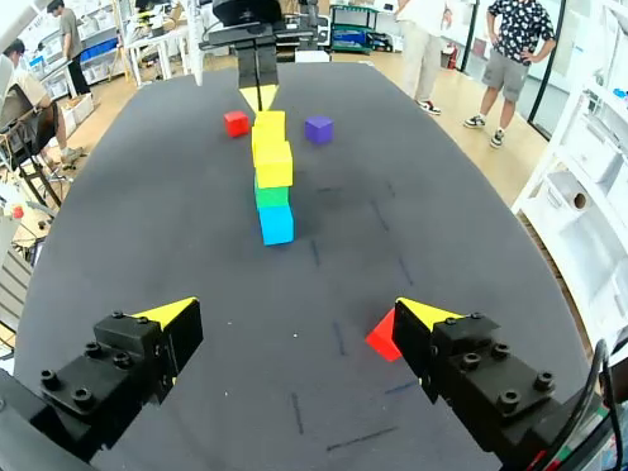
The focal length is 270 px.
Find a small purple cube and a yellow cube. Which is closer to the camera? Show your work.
Small purple cube: at (317, 125), depth ≈ 37.6 cm
Yellow cube: at (275, 160), depth ≈ 21.8 cm
Compare the depths: 21.8 < 37.6
Closer to the camera: yellow cube
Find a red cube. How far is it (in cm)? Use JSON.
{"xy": [238, 125], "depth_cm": 39.7}
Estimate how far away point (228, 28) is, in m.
0.239
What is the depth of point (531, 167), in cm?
163.4
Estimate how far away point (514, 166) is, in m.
1.625
